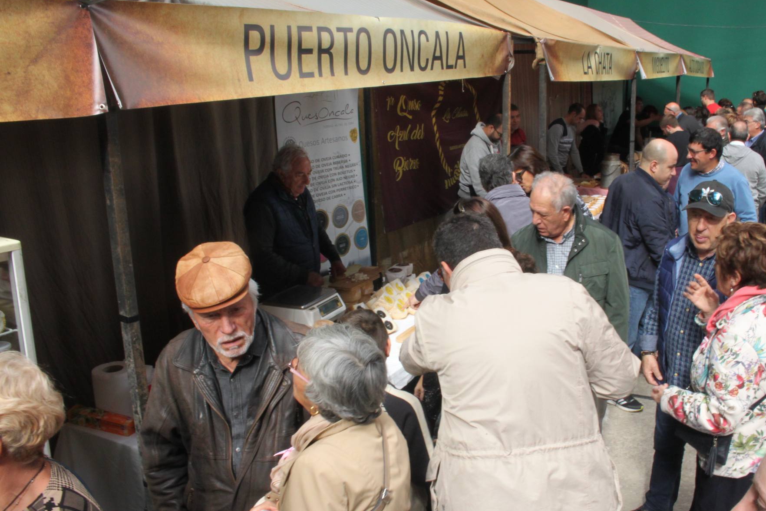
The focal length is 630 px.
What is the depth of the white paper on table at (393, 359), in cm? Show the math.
Edges: (400, 319), (400, 389)
Real size ≈ 37.3 cm
Size in the image = 389 − 319 = 70 px
Distance = focal length × real size / size in the image = 630 × 37.3 / 70 = 335.7 cm
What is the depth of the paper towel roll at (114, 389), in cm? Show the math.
Edges: (114, 361), (121, 415)
Real size ≈ 24.8 cm
Size in the image = √((121 − 114)² + (415 − 361)²) = 54 px
Distance = focal length × real size / size in the image = 630 × 24.8 / 54 = 289.3 cm
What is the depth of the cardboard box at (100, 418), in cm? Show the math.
Edges: (67, 412), (135, 428)
Real size ≈ 32.0 cm
Size in the image = √((135 − 67)² + (428 − 412)²) = 70 px
Distance = focal length × real size / size in the image = 630 × 32.0 / 70 = 288.0 cm
